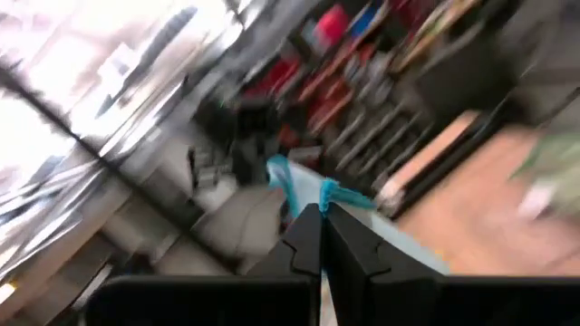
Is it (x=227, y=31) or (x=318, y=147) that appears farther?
(x=227, y=31)

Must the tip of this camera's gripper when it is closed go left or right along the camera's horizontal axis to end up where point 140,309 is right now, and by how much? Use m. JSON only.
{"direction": "left", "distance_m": 0.029}

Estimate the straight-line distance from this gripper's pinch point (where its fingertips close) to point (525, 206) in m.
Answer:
0.562

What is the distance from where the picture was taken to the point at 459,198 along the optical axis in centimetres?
63.5

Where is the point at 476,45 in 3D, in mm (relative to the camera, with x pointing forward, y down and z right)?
(1764, -725, 1127)

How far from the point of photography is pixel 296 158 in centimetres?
40.2

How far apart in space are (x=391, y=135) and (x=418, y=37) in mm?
788

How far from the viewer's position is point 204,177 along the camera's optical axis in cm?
37.7

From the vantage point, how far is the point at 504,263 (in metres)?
0.461

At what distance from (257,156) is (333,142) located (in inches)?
79.15

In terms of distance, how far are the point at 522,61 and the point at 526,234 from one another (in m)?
2.748

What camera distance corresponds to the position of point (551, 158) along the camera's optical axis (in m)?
0.483

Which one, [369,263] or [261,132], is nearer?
[369,263]

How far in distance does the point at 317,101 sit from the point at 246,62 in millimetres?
1441

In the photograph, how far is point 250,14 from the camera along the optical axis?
335.6cm

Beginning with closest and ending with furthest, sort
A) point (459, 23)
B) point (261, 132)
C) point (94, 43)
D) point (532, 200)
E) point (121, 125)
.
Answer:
point (261, 132) < point (532, 200) < point (459, 23) < point (94, 43) < point (121, 125)

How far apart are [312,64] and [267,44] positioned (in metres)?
1.376

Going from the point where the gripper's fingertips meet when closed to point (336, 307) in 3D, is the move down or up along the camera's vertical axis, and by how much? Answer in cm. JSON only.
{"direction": "down", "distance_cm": 2.3}

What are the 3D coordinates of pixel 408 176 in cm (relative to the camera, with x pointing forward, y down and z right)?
(82.6, 3.2, 33.1)

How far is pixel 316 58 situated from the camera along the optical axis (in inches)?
90.10

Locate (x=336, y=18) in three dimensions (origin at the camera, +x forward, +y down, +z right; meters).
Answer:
(2.242, -1.125, 0.350)

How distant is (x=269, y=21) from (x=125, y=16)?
1513 millimetres

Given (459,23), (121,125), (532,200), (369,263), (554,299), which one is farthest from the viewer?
(121,125)

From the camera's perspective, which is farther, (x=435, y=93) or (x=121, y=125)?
(x=121, y=125)

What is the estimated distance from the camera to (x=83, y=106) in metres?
2.914

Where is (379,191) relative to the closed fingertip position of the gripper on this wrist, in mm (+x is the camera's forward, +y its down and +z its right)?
(763, 62, 252)

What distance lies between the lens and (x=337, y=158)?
2.350 meters
